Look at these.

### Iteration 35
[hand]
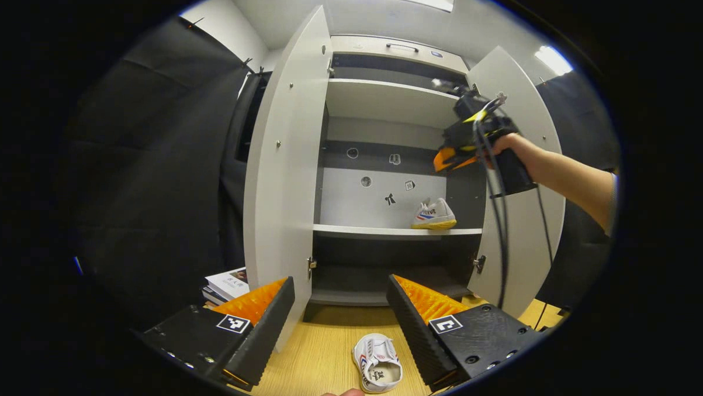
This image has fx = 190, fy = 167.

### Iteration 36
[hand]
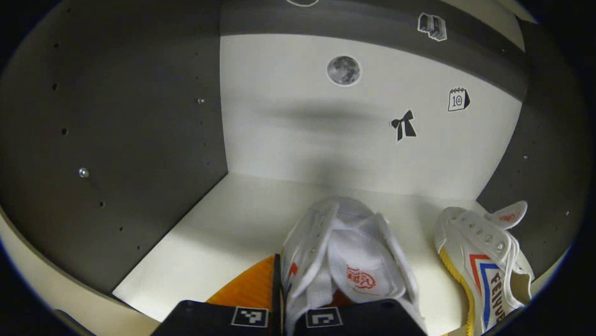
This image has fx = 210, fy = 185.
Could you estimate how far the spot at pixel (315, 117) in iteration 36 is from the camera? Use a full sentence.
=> The estimated depth of the spot at pixel (315, 117) in iteration 36 from the camera is 29 centimeters.
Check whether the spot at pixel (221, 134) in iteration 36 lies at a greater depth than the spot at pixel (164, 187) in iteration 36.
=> yes
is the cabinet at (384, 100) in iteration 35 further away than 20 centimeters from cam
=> yes
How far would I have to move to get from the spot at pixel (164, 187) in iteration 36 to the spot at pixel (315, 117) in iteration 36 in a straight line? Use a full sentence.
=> Going straight from the spot at pixel (164, 187) in iteration 36 to the spot at pixel (315, 117) in iteration 36 covers 22 centimeters.
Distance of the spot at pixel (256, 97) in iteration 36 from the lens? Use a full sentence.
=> The estimated depth of the spot at pixel (256, 97) in iteration 36 from the camera is 27 centimeters.
